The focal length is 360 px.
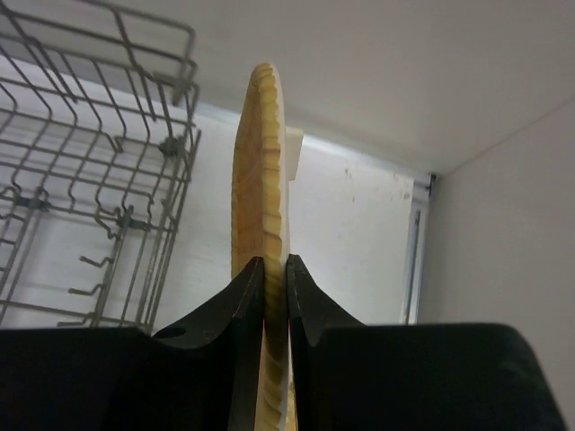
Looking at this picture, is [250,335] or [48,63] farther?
[48,63]

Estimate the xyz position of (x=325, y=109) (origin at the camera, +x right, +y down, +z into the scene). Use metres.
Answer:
(0.049, -0.145, 0.473)

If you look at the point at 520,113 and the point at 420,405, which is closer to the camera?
the point at 420,405

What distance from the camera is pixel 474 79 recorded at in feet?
1.214

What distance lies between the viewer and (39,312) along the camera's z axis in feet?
1.276

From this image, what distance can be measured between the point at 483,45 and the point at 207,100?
1.133 ft

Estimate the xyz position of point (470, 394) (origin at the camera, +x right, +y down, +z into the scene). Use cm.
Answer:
(1.5, 1.5, 3.0)

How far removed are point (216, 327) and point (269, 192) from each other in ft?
0.221

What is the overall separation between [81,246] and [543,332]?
50.6 cm

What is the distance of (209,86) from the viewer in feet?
1.563

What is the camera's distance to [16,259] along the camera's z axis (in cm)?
39.1

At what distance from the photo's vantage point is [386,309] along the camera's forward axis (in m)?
0.493

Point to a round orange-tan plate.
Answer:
[259, 170]

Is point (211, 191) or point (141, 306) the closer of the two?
point (141, 306)

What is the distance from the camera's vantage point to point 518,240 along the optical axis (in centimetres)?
39.7

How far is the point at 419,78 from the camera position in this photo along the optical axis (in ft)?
1.270

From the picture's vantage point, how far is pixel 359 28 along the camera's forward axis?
0.344 metres

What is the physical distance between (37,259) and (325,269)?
349 mm
